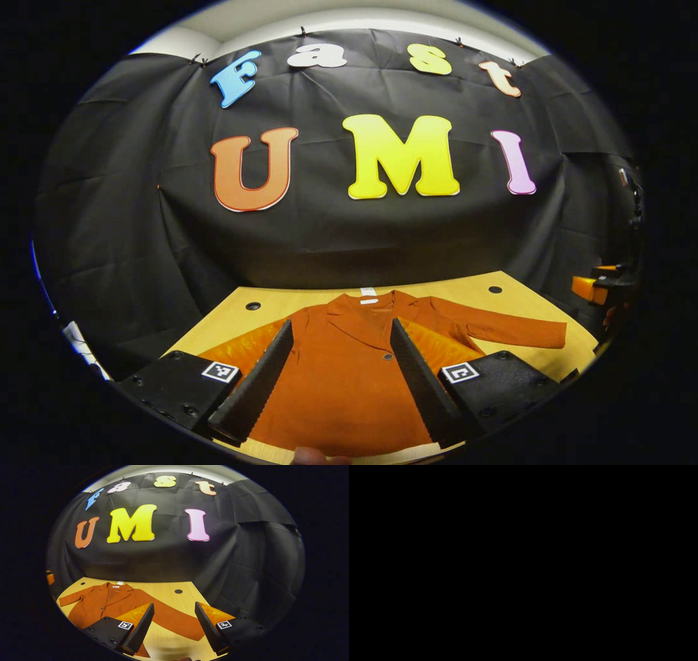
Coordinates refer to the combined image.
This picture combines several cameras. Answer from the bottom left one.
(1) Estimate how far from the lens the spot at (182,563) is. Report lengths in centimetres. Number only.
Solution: 62.3
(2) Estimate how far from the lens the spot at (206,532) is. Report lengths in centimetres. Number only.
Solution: 56.3
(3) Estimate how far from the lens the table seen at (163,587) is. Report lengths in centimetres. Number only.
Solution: 60.8
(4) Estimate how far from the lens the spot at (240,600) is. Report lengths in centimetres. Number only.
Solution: 50.2
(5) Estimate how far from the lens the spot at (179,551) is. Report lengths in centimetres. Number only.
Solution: 58.2
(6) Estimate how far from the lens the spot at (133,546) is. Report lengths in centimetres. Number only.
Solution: 51.4
